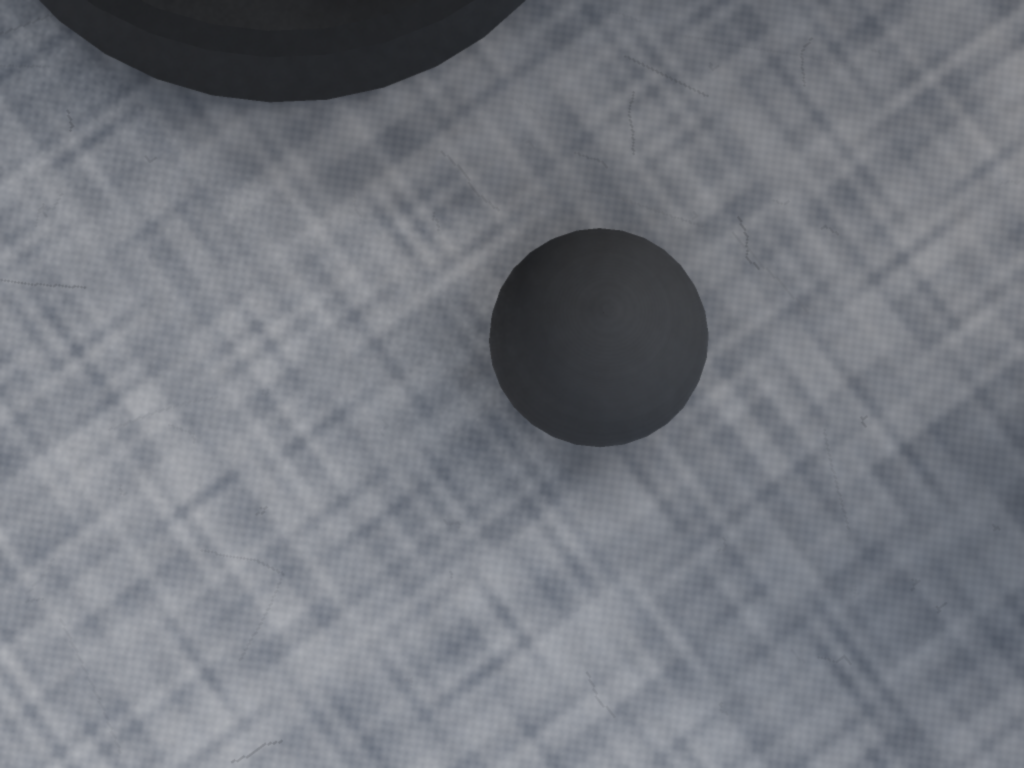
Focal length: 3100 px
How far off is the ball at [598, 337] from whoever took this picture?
586 millimeters
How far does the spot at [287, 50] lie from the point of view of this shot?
606 millimeters
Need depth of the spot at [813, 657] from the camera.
616 millimeters
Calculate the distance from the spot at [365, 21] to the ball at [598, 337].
79 millimeters
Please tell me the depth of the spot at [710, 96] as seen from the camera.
643 millimeters
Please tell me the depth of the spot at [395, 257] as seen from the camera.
631 millimeters
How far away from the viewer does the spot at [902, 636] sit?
619 millimeters
